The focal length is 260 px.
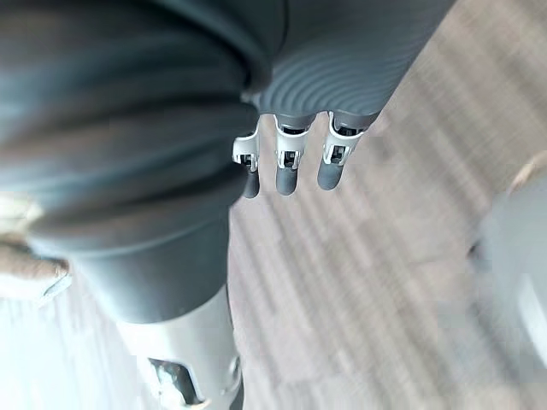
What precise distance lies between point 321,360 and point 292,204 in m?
0.390

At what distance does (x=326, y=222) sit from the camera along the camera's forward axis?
632mm

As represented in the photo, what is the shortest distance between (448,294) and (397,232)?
144mm

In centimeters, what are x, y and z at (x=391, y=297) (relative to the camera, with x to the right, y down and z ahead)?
(26.3, 17.5, 55.2)

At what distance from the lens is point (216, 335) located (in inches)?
2.45

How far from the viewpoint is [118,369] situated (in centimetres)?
108.8

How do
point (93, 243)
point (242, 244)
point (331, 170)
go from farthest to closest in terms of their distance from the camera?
1. point (242, 244)
2. point (331, 170)
3. point (93, 243)

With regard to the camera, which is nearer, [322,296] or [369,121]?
[369,121]

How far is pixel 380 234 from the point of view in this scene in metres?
0.566

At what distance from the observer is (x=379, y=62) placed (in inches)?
2.64

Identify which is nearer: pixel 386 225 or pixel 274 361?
pixel 386 225

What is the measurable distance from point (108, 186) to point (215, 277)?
0.030m

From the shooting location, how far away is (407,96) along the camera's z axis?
0.544 meters

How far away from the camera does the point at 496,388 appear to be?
1.500ft

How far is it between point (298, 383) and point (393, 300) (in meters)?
0.331

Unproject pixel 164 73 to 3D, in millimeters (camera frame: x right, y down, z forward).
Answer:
(-15, -21, 39)

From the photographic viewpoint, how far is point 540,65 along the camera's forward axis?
0.435m

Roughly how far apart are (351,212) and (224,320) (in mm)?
575

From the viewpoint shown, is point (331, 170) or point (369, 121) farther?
point (331, 170)

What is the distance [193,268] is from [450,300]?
595mm

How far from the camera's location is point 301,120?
12.8 cm

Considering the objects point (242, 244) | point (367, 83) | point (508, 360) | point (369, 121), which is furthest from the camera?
point (242, 244)

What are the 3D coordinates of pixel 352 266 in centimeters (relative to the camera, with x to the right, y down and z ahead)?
(19.6, 11.8, 59.6)
